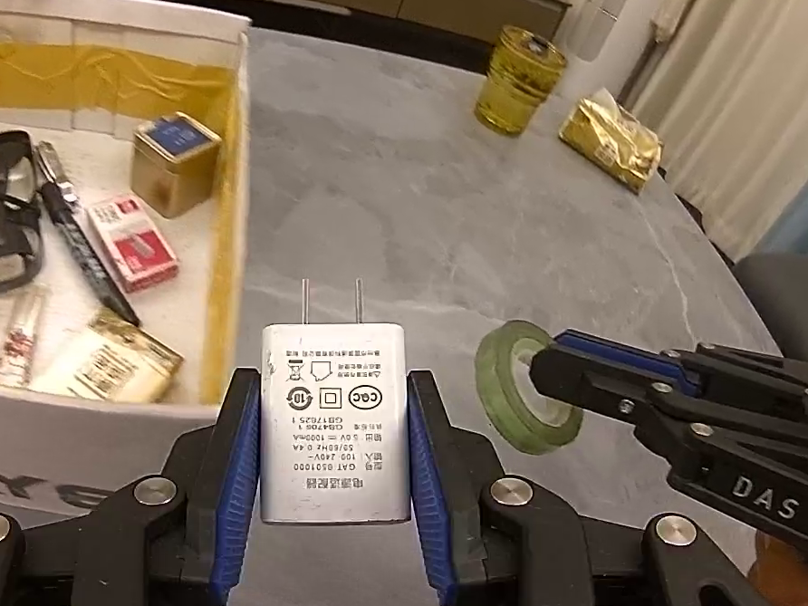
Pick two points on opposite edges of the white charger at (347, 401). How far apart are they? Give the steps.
True size ≈ 2.9 cm
Endpoints: (261, 403), (406, 401)
Apparent size = √((406 − 261)² + (403 − 401)²) = 145 px
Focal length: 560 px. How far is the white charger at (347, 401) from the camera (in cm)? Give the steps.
Depth = focal length × true size ÷ apparent size = 560 × 2.9 ÷ 145 = 11.2 cm
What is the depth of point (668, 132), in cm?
181.8
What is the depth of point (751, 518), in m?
0.10
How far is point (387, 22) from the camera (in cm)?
173.9
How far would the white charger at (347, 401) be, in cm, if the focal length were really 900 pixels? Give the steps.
Depth = focal length × true size ÷ apparent size = 900 × 2.9 ÷ 145 = 18.0 cm
